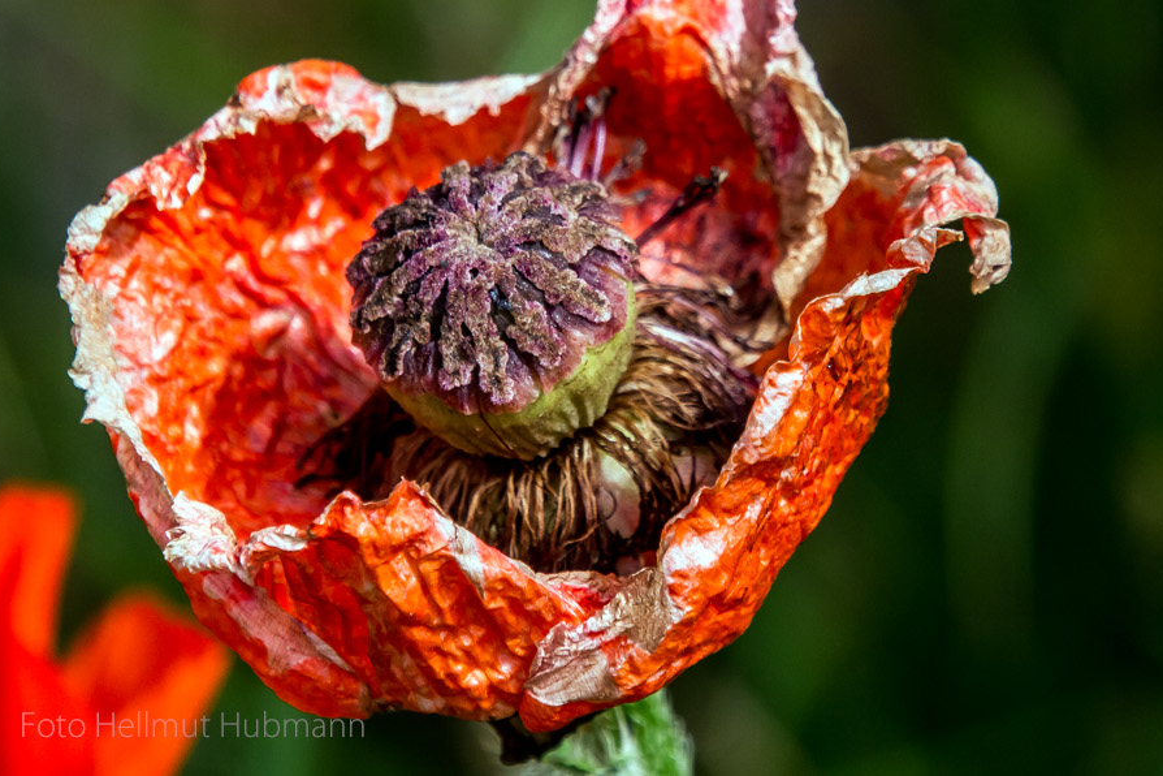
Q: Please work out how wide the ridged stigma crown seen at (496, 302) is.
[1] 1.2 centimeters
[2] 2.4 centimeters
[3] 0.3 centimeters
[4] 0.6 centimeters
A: 2
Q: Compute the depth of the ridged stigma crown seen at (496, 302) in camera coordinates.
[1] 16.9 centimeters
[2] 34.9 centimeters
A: 1
